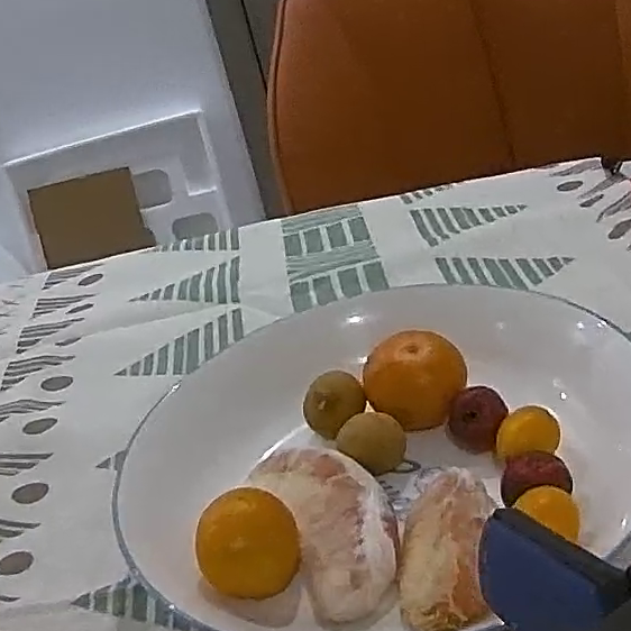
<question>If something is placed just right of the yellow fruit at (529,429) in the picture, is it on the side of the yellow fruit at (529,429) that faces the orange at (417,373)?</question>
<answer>no</answer>
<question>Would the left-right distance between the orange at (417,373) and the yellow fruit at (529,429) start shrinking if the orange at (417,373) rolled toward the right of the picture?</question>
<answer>yes</answer>
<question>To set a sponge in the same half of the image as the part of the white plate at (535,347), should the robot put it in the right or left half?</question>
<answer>right</answer>
